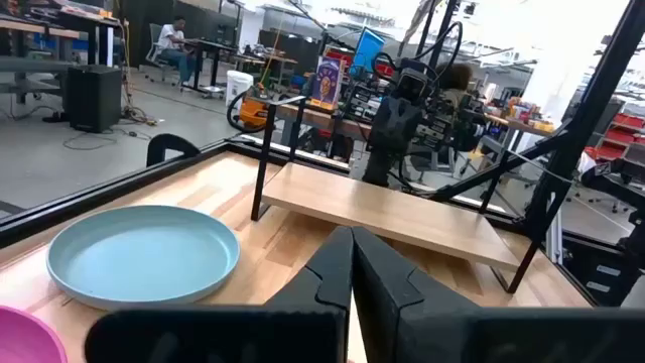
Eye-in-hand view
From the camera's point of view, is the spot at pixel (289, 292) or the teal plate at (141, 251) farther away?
The teal plate at (141, 251), I'd say.
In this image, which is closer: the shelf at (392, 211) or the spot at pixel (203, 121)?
The shelf at (392, 211) is closer to the camera.
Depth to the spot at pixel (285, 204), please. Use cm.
48.9 cm or so.
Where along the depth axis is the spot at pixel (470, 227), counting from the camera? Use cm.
That's 56.7 cm.
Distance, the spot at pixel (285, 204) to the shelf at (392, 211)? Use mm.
185 mm or so.
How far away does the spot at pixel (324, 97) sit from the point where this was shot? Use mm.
I'd estimate 2060 mm.
